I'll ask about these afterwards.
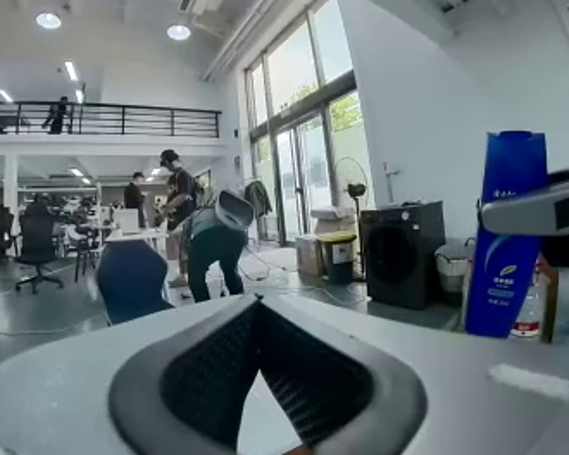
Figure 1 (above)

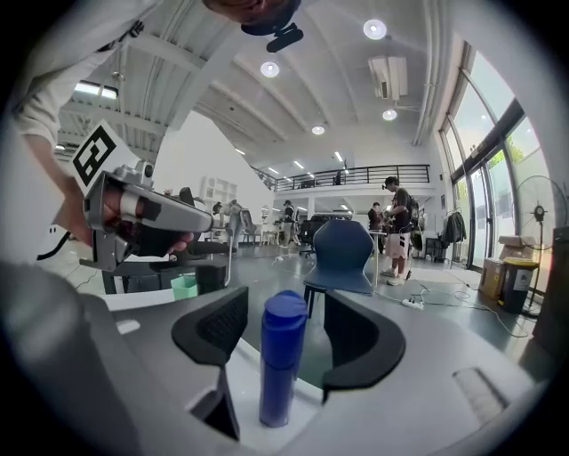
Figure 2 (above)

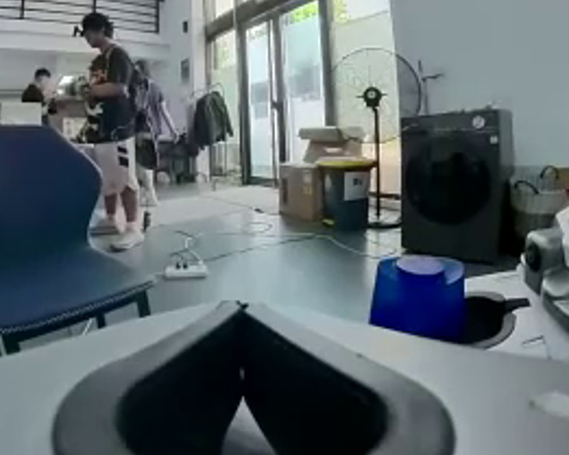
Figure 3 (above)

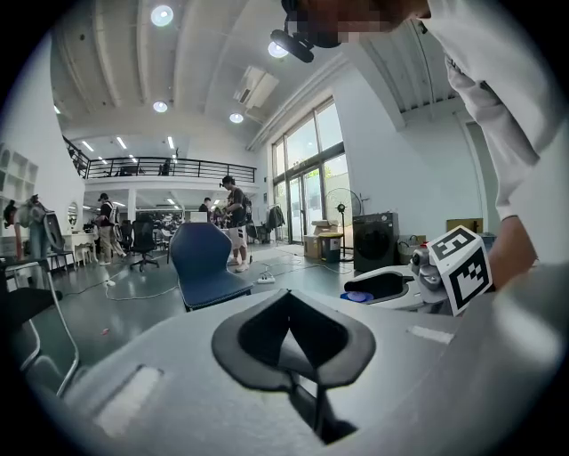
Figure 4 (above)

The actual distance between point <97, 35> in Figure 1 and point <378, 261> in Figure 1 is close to 24.7 feet.
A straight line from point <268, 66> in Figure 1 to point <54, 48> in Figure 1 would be 17.9 feet long.
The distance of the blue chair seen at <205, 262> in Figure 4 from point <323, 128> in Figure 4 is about 14.1 feet.
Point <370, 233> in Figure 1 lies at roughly 7.7 feet from the camera.
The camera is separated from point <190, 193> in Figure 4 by 15.5 feet.
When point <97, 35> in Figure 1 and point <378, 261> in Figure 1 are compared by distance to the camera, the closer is point <378, 261> in Figure 1.
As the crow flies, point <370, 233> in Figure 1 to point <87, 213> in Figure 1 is 18.6 feet.
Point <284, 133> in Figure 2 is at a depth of 21.0 feet.
